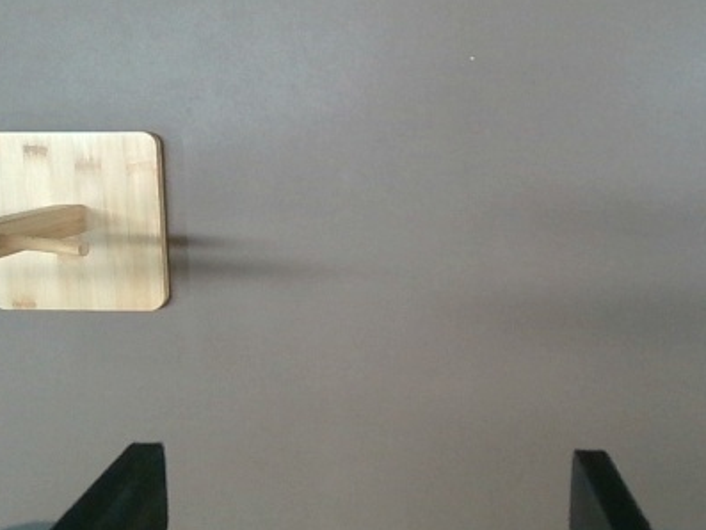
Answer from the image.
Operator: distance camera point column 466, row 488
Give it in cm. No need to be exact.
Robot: 65cm
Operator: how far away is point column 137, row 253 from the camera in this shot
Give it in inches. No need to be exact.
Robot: 25in
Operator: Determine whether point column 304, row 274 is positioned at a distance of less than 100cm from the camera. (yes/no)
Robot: yes
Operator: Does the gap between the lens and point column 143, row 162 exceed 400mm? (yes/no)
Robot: yes
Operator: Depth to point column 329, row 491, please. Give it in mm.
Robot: 663mm
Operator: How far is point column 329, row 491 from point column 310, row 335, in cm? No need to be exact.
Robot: 15cm
